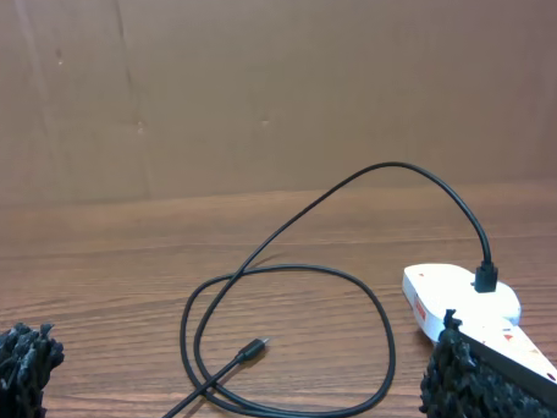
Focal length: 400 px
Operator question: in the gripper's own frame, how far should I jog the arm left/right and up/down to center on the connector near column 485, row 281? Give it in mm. right 176 mm, down 99 mm
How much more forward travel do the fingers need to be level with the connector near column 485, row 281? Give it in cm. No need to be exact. approx. 17 cm
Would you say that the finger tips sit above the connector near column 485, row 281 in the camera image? no
